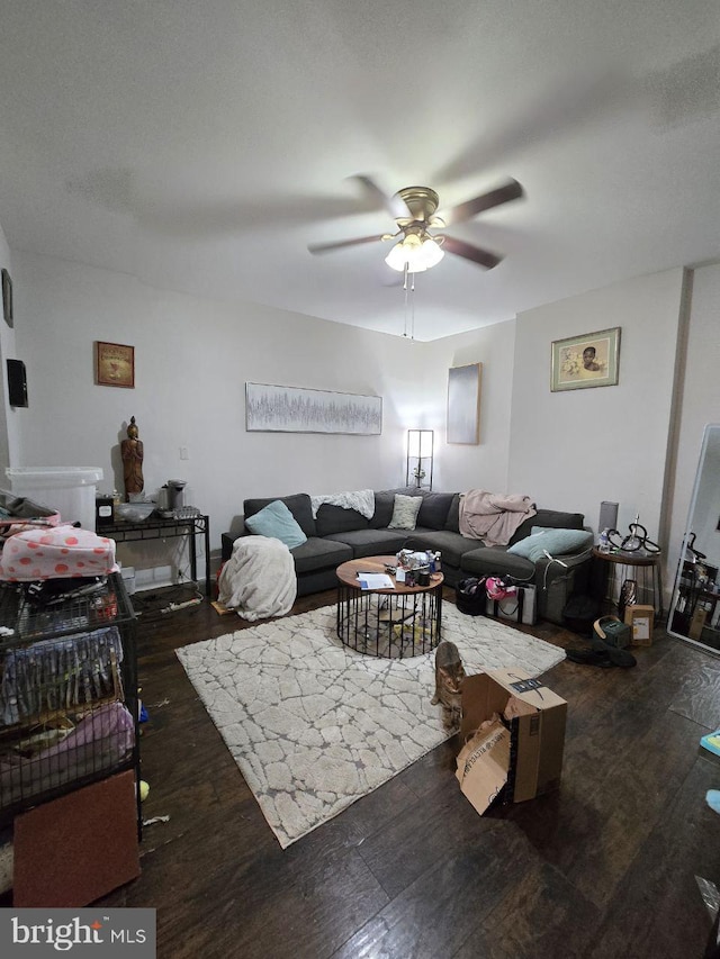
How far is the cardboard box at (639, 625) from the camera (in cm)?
276.0
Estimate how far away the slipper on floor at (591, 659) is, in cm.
251.4
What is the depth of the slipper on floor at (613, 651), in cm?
250.6
